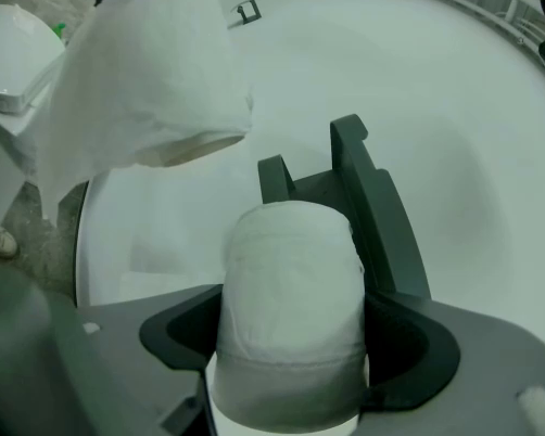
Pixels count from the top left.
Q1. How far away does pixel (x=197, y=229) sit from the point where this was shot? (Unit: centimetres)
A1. The distance from the camera to pixel (x=197, y=229) is 24.4 cm.

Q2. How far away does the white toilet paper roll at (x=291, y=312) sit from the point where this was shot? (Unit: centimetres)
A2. The distance from the camera to the white toilet paper roll at (x=291, y=312) is 5.3 cm.

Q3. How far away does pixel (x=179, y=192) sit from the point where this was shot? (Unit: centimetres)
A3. The distance from the camera to pixel (x=179, y=192) is 27.5 cm.

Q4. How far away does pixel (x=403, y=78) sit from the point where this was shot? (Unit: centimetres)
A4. The distance from the camera to pixel (x=403, y=78) is 18.3 cm.

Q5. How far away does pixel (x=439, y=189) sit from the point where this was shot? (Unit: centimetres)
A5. The distance from the camera to pixel (x=439, y=189) is 13.9 cm.

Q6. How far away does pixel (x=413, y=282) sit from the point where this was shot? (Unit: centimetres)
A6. The distance from the camera to pixel (x=413, y=282) is 6.5 cm.

